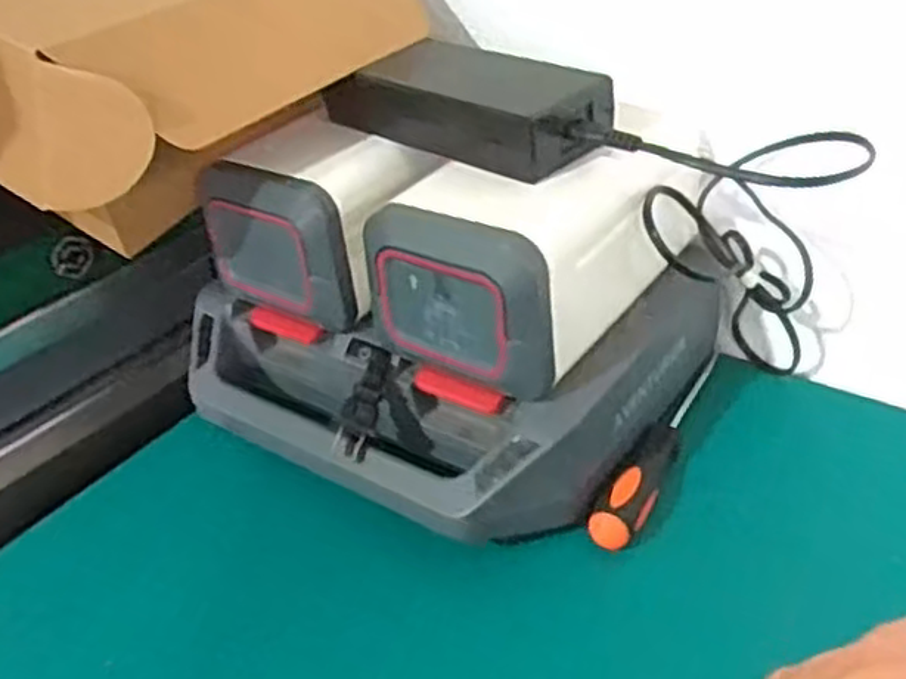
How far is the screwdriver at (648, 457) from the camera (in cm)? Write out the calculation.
Edge pixels: (717, 355), (592, 543)
True size across the line of sight ~ 13.1 cm
Size in pixels = sqrt((717 - 592)**2 + (543 - 355)**2) = 226 px
Focal length ~ 920 px
Depth = focal length * true size / size in pixels = 920 * 13.1 / 226 = 53.3 cm
